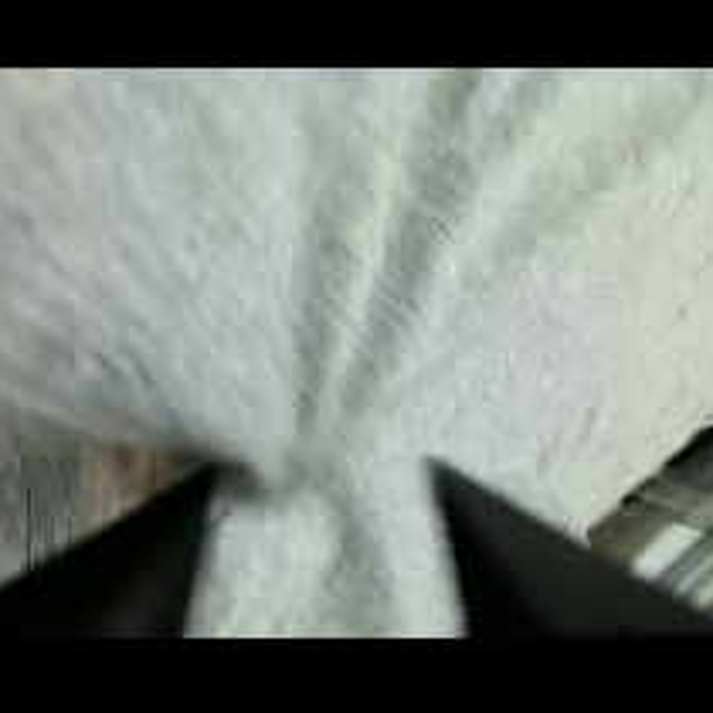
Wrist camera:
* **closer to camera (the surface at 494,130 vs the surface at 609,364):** The surface at 494,130
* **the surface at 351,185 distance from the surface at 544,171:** 78 mm
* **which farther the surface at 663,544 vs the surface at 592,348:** The surface at 663,544
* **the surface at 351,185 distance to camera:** 203 mm
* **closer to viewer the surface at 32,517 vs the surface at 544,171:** The surface at 32,517
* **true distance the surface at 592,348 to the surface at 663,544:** 256 mm
